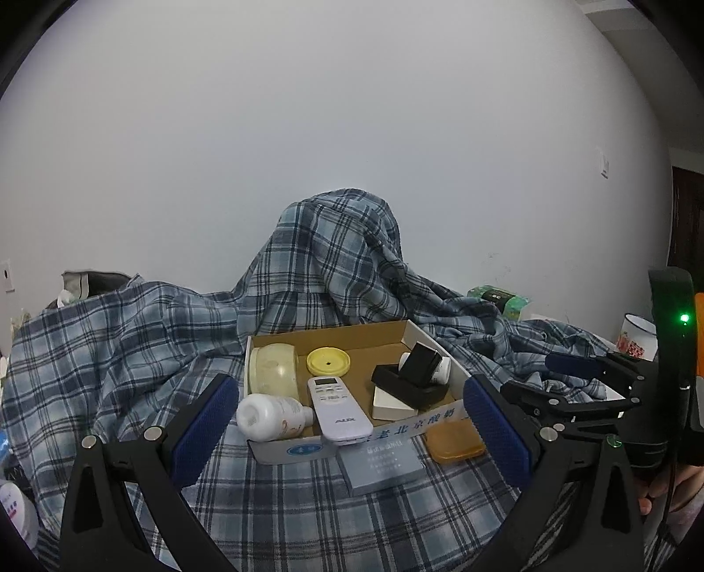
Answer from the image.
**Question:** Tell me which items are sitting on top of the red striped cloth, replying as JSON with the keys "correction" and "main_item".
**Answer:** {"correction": "the cloth is blue-grey plaid, not red striped", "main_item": "an open shallow box holding several small items"}

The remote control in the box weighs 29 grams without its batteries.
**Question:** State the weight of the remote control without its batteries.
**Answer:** The remote control weighs 29 grams without its batteries.

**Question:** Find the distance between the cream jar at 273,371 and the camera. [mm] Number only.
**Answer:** 244

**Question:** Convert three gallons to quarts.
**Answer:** 12 quarts

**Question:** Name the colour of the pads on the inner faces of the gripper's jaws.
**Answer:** Dark blue

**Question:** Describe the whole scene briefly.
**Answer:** An open shallow box holding a remote control, a white bottle, a round lid and other small items sits on a rumpled plaid cloth. Dark gripper jaws reach in from the lower edges of the picture, and a hand is partly visible at the right. A plain pale wall fills the background.

